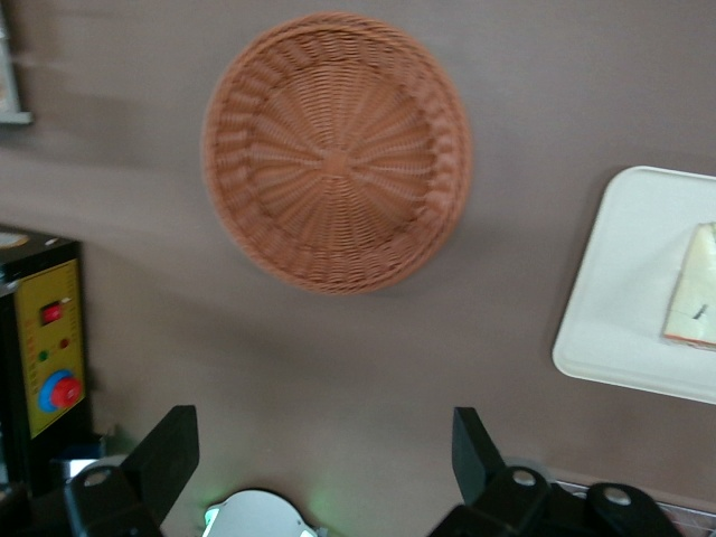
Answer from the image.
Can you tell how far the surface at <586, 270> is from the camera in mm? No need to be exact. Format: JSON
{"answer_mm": 510}

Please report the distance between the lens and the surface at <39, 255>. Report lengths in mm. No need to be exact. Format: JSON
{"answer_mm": 532}

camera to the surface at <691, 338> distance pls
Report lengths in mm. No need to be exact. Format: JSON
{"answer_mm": 516}

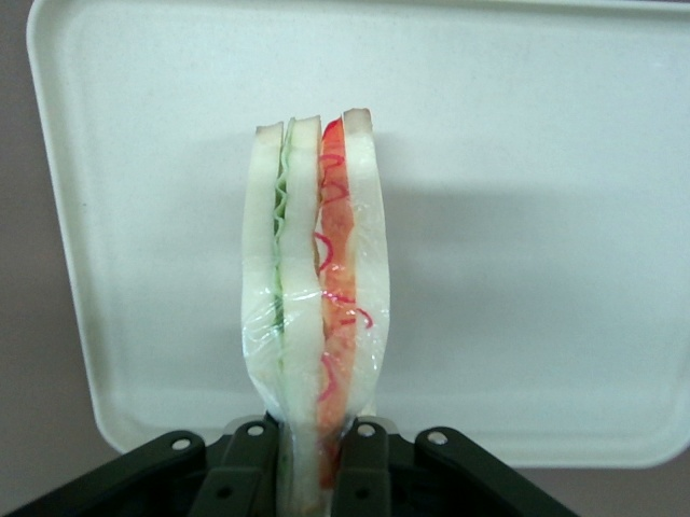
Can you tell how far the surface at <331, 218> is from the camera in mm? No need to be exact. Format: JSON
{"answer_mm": 139}

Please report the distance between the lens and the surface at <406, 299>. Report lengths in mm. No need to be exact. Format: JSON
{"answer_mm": 239}

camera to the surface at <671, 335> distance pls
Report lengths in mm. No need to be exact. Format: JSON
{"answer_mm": 252}

